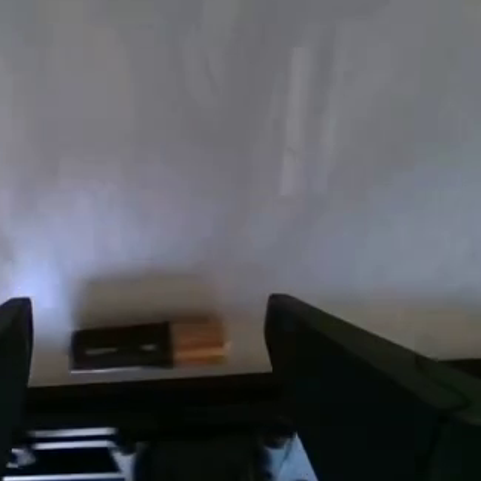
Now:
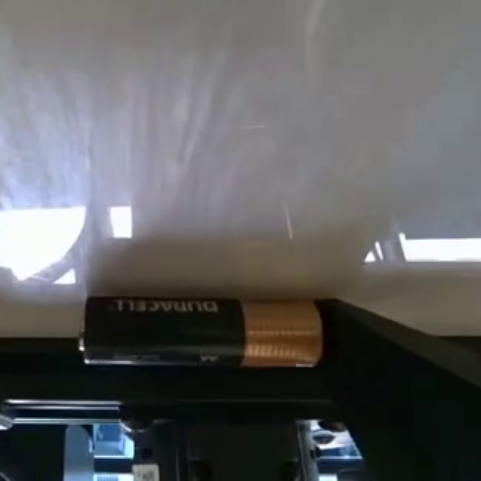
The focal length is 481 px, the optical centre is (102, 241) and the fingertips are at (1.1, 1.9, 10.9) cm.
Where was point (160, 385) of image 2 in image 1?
[136, 407]
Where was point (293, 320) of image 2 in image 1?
[205, 331]
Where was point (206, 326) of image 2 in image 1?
[149, 341]
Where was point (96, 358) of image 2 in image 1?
[80, 369]
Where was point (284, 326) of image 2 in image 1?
[199, 336]
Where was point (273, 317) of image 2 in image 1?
[191, 331]
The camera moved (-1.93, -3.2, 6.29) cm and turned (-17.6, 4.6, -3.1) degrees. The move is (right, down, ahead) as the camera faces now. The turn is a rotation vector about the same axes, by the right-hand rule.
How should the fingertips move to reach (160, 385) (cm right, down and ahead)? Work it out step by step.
Same point in image 1: (136, 407)
Lens distortion: small
With the camera's turn undone = (136, 407) rotated by (17.6, -4.6, 3.1) degrees = (92, 253)
Parallax in y = 253 - 385 = -132 px
Pixels from centre = 253 - 241 = 12 px
Depth = (focal length * move down - pixels from centre * move ahead) / parallax = (481 * (-3.2) - 12 * 6.29) / (-132) = (-1539.2 - 75.48) / (-132) = -1614.68 / (-132) = 12.2 cm
Right of the camera = (x - centre x) * depth / focal length = (160 - 102) * 12.2 / 481 = 1.5 cm
Down from the camera = (y - centre y) * depth / focal length = (385 - 241) * 12.2 / 481 = 3.7 cm
From the fingertips = (right, down, depth) - fingertips = (1.5, 3.7, 12.2) - (1.1, 1.9, 10.9) = (0.4, 1.8, 1.3) cm
Between the fingers? no
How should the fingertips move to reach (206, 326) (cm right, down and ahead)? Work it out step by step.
Same point in image 1: (149, 341)
Lens distortion: small
With the camera's turn undone = (149, 341) rotated by (17.6, -4.6, 3.1) degrees = (108, 193)
Parallax in y = 193 - 326 = -133 px
Pixels from centre = 193 - 241 = -48 px
Depth = (focal length * move down - pixels from centre * move ahead) / parallax = (481 * (-3.2) - (-48) * 6.29) / (-133) = (-1539.2 - (-301.92)) / (-133) = -1237.28 / (-133) = 9.3 cm
Right of the camera = (x - centre x) * depth / focal length = (206 - 102) * 9.3 / 481 = 2.0 cm
Down from the camera = (y - centre y) * depth / focal length = (326 - 241) * 9.3 / 481 = 1.6 cm
From the fingertips = (right, down, depth) - fingertips = (2.0, 1.6, 9.3) - (1.1, 1.9, 10.9) = (0.9, -0.3, -1.6) cm
Between the fingers? yes
